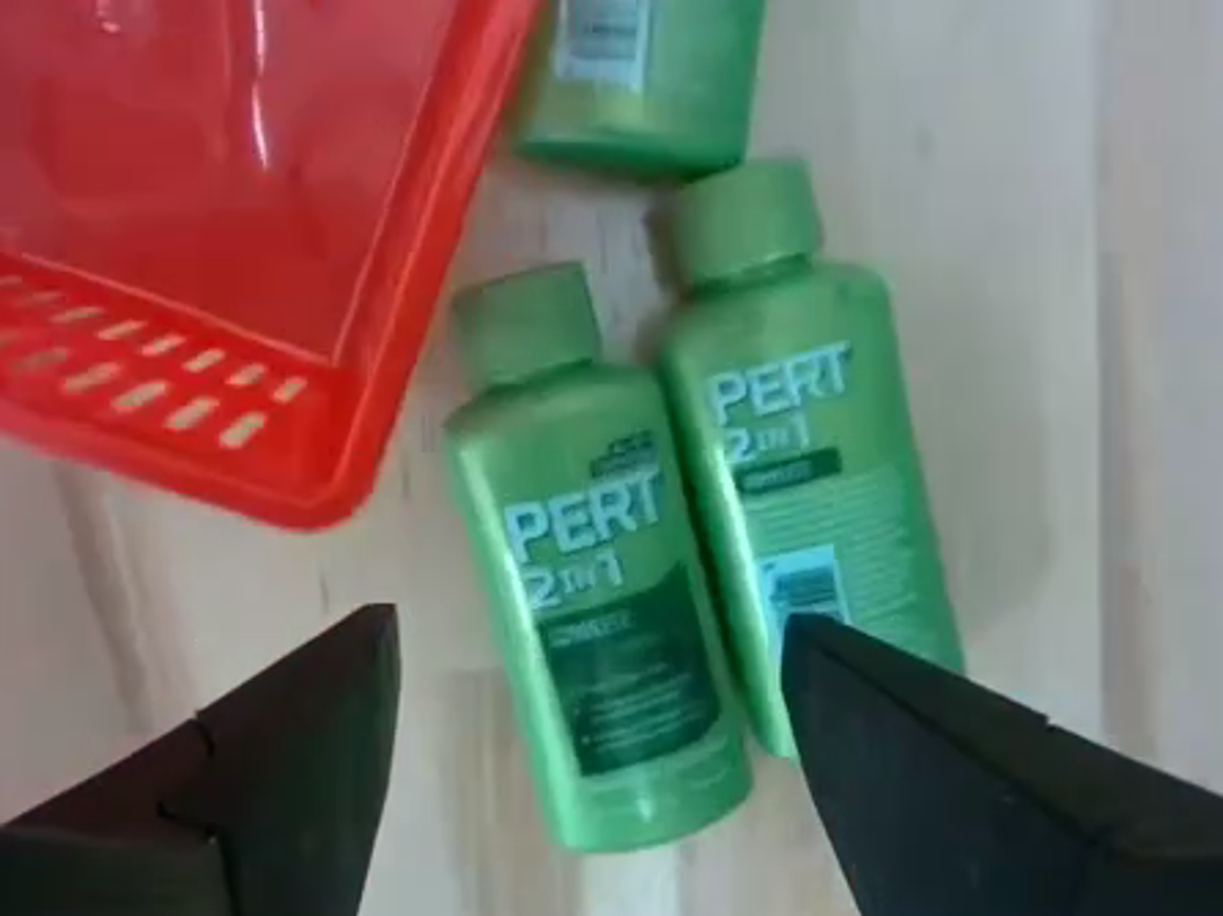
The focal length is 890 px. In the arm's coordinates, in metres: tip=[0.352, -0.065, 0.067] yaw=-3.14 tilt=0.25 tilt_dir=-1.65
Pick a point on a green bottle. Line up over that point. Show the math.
Green bottle: at (563, 442)
Going straight down, the gripper lands at: (569, 584)
Gap right in the picture ≈ -0.001 m
Gap up in the picture ≈ 0.023 m
Picture right, in the arm's axes = (cos(yaw), sin(yaw)) = (cos(-3.14), sin(-3.14)) = (-1.000, -0.002)
Picture up, in the arm's axes = (-sin(yaw), cos(yaw)) = (0.002, -1.000)
Move = gap right × picture right + gap up × picture up = -0.001 × (-1.000, -0.002) + 0.023 × (0.002, -1.000) = (0.001, -0.023) m
Goal = tip + move = (0.352, -0.065) + (0.001, -0.023) = (0.353, -0.088) m
Length of the move = √(0.001² + (-0.023)²) = 0.023 m
Lined up to begin with (within 0.02 m)? 0.023 ≥ 0.02, so no
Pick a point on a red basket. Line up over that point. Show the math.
Red basket: at (75, 209)
Going straight down, the gripper lands at: (569, 584)
Gap right in the picture ≈ -0.087 m
Gap up in the picture ≈ 0.064 m
Picture right, in the arm's axes = (cos(yaw), sin(yaw)) = (cos(-3.14), sin(-3.14)) = (-1.000, -0.002)
Picture up, in the arm's axes = (-sin(yaw), cos(yaw)) = (0.002, -1.000)
Move = gap right × picture right + gap up × picture up = -0.087 × (-1.000, -0.002) + 0.064 × (0.002, -1.000) = (0.087, -0.064) m
Goal = tip + move = (0.352, -0.065) + (0.087, -0.064) = (0.439, -0.129) m
Length of the move = √(0.087² + (-0.064)²) = 0.108 m
Lined up to begin with (within 0.02 m)? 0.108 ≥ 0.02, so no
